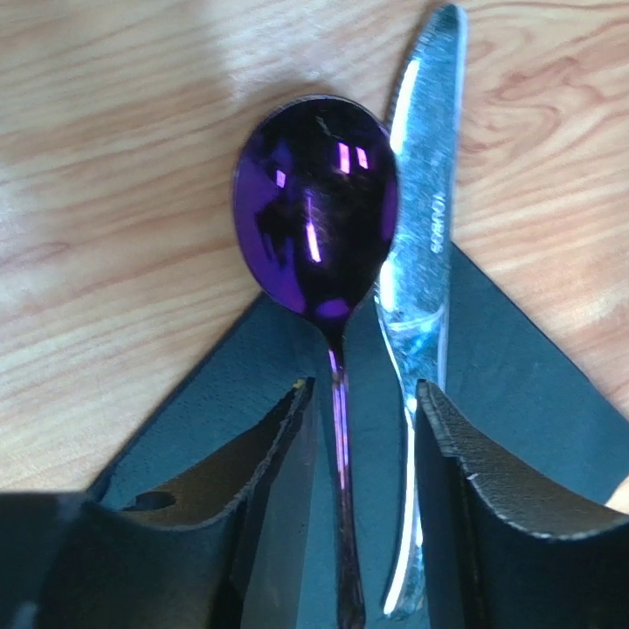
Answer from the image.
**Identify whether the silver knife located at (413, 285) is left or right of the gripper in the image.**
right

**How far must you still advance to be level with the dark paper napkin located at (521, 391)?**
2.7 centimetres

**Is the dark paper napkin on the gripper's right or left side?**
right

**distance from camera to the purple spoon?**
11.5 centimetres

